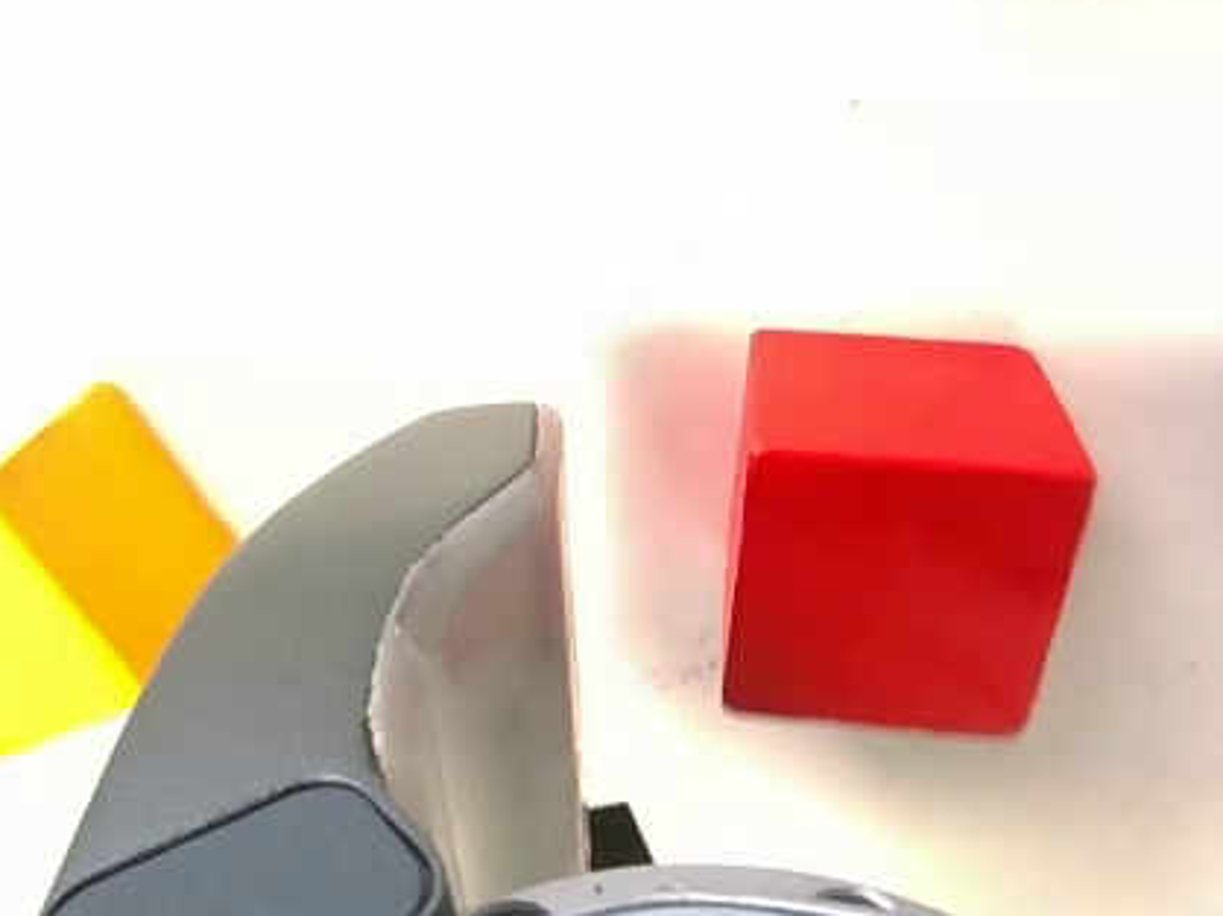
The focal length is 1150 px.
Tell me how wide the red cube at (902, 534) is. In millimetres, please. A rough figure will do. Format: JSON Answer: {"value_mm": 41}
Estimate the distance between the camera and the red cube at (902, 534). In millimetres, please. A rough figure will do. Format: JSON Answer: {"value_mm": 138}
